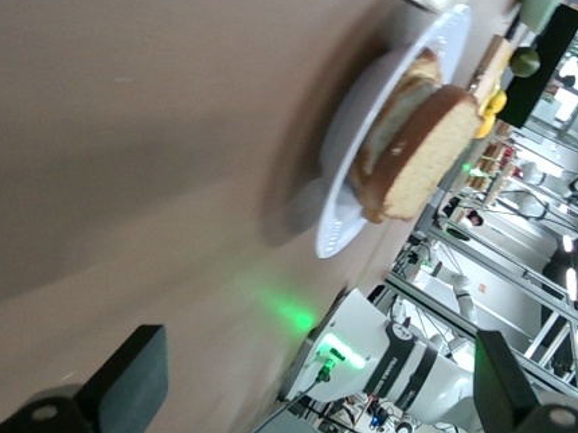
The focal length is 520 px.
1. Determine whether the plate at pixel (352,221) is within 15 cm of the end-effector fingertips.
no
